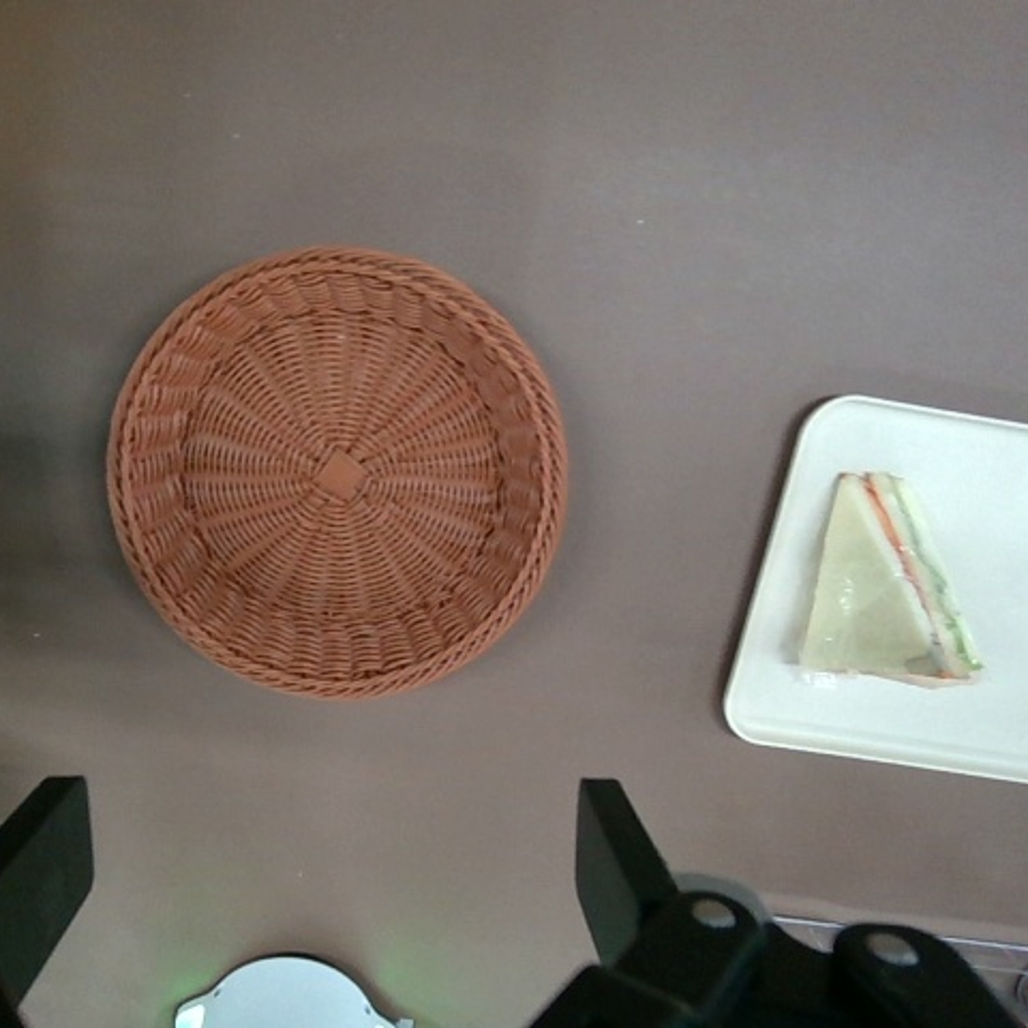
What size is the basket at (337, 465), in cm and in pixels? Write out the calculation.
Physical span ≈ 28.8 cm
Opposite edges: (108, 472), (564, 472)
Apparent span = 564 - 108 = 456 px
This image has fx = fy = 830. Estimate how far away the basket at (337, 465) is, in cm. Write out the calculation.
Depth = focal length · physical span / apparent span = 830 · 28.8 / 456 = 52.4 cm
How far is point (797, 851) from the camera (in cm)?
65.5
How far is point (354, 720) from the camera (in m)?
0.630
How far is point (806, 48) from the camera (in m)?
0.516
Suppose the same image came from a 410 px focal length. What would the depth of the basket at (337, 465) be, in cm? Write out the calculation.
Depth = focal length · physical span / apparent span = 410 · 28.8 / 456 = 25.9 cm
